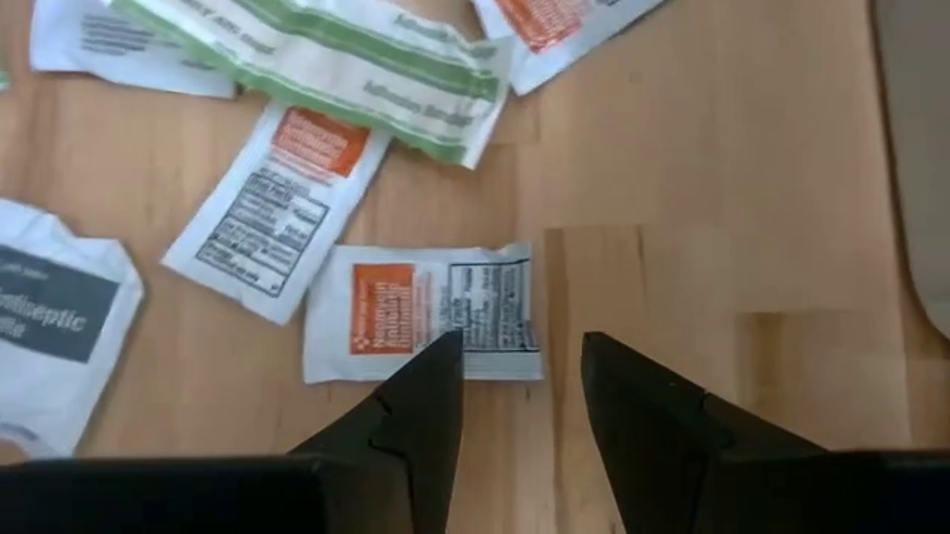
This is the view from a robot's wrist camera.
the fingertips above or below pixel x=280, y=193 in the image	below
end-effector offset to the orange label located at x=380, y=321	left 1.4 in, up 0.2 in, forward 0.2 in
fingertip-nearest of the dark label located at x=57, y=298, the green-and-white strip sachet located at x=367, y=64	the green-and-white strip sachet
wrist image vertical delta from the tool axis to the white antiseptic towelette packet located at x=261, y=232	up 0.9 in
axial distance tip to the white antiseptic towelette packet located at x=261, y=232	0.5 in
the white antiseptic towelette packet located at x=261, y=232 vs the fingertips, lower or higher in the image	higher
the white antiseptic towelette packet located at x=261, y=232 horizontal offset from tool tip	left 2.5 in
